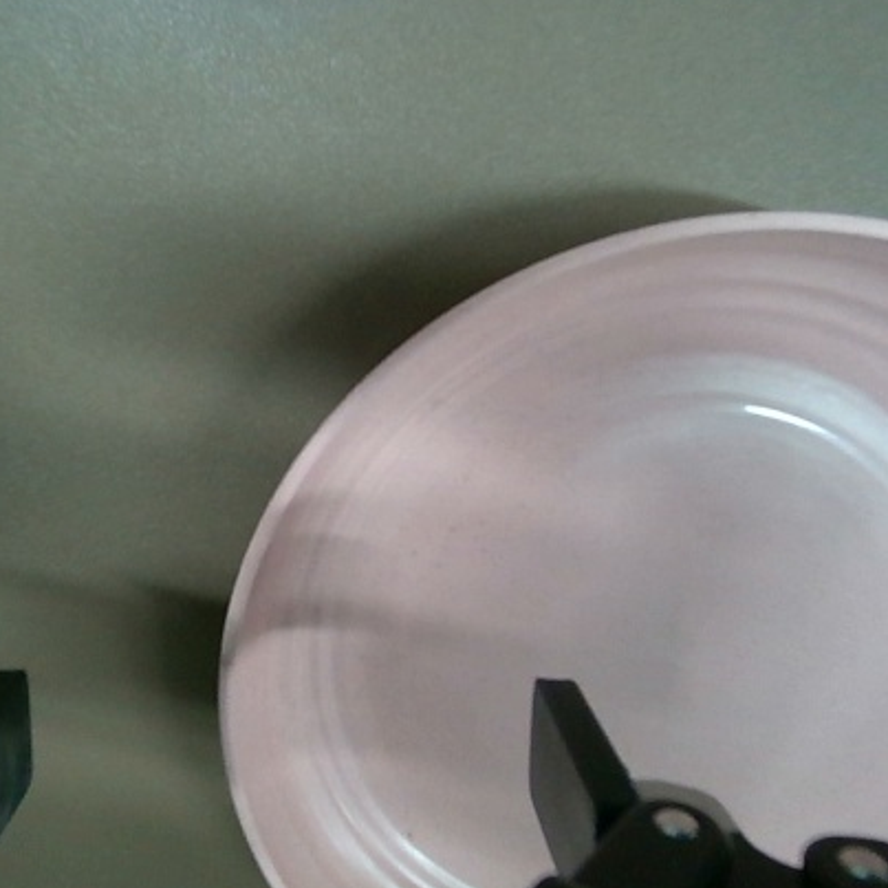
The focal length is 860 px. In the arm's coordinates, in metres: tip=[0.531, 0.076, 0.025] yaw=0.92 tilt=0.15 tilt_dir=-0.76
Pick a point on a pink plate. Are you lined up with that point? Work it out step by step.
Pink plate: pixel (704, 470)
Going straight down, the gripper lands at: (287, 679)
Error right in the picture ≈ 0.087 m
Error up in the picture ≈ 0.041 m
Picture right, in the arm's axes = (cos(yaw), sin(yaw)) = (cos(0.92), sin(0.92)) = (0.606, 0.796)
Picture up, in the arm's axes = (-sin(yaw), cos(yaw)) = (-0.796, 0.606)
Move = error right * picture right + error up * picture up = 0.087 * (0.606, 0.796) + 0.041 * (-0.796, 0.606) = (0.020, 0.094) m
New position = tip + move = (0.531, 0.076) + (0.020, 0.094) = (0.551, 0.170) m
Length of the move = sqrt(0.020^2 + 0.094^2) = 0.096 m
Lined up (within 0.02 m)? 0.096 >= 0.02, so no
